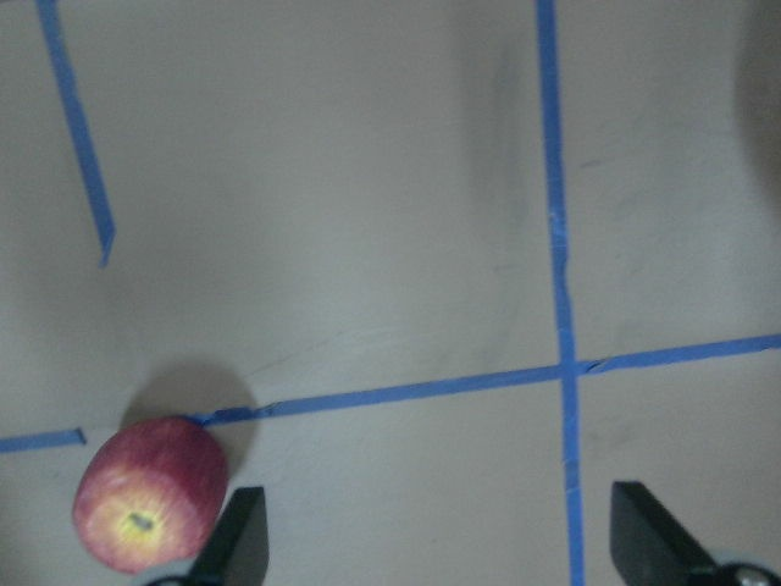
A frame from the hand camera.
Q1. Would the gripper still be short of the red apple after advancing 0.073 meters in the direction it points? Answer yes or no.
A1. yes

Q2. how far sideways is the red apple from the tool tip
A2. left by 0.132 meters

